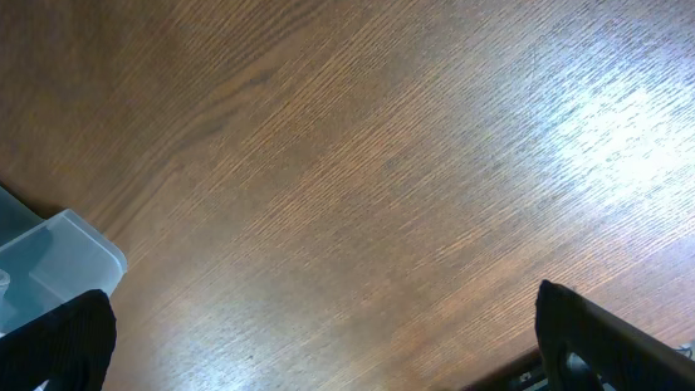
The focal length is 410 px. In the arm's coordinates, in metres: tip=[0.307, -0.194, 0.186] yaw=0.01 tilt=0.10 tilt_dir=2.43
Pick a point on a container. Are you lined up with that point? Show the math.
Container: pixel (47, 259)
Where the gripper would land: (329, 113)
Gap right in the image ≈ -0.216 m
Gap up in the image ≈ -0.117 m
Image right, in the arm's axes = (cos(yaw), sin(yaw)) = (cos(0.01), sin(0.01)) = (1.000, 0.010)
Image up, in the arm's axes = (-sin(yaw), cos(yaw)) = (-0.010, 1.000)
Move = gap right × image right + gap up × image up = -0.216 × (1.000, 0.010) + (-0.117) × (-0.010, 1.000) = (-0.215, -0.119) m
Goal = tip + move = (0.307, -0.194) + (-0.215, -0.119) = (0.092, -0.313) m
Distance to move = √((-0.215)² + (-0.119)²) = 0.246 m
Lined up (within 0.02 m)? 0.246 ≥ 0.02, so no
